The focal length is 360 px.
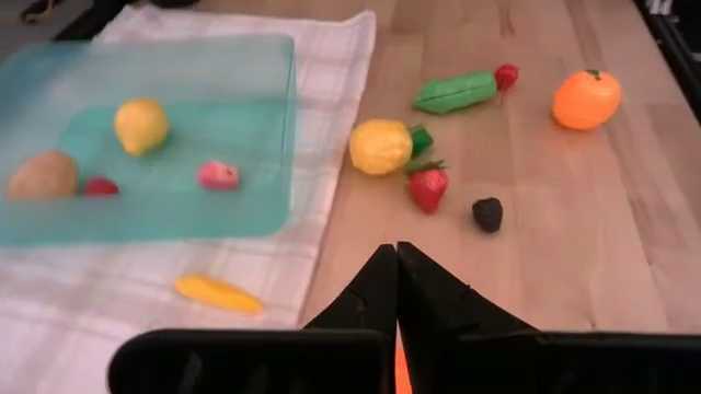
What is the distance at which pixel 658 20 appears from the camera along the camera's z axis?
456 mm

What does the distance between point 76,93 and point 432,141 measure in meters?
0.36

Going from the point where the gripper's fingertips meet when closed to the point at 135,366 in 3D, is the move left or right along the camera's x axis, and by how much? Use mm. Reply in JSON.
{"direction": "left", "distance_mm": 32}

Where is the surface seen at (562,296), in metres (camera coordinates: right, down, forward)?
(0.146, 0.067, 0.246)

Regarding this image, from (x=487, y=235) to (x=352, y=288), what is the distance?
8.92 inches

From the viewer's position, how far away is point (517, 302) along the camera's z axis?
243 mm

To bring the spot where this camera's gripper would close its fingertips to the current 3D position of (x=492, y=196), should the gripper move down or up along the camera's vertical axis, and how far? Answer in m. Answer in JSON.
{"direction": "up", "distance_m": 0.023}

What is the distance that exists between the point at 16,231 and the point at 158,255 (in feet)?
0.32

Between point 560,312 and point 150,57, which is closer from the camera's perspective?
point 560,312

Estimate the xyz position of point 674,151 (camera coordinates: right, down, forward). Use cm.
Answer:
(29.9, -4.6, 32.8)

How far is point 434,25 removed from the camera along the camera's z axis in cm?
46.0

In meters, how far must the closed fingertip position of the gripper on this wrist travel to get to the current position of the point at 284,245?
0.17

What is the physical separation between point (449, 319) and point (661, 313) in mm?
267

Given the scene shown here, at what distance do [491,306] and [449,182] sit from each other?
9.94 inches

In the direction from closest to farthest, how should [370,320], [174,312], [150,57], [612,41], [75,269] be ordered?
[370,320]
[174,312]
[75,269]
[150,57]
[612,41]

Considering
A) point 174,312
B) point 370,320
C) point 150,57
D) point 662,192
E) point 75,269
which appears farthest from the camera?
point 150,57

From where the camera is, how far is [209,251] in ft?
0.89

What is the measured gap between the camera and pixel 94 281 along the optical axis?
0.832ft

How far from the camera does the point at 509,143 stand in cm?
33.5

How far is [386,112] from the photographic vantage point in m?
0.36

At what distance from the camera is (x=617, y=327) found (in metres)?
0.23

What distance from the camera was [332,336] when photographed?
0.116ft

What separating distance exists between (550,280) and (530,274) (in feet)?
0.04

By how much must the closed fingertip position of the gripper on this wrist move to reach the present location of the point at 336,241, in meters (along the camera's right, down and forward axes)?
(-0.023, 0.012, 0.165)

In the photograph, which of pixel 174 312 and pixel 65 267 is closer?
pixel 174 312

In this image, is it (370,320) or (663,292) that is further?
(663,292)

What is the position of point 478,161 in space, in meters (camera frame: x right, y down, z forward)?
(0.113, -0.036, 0.323)
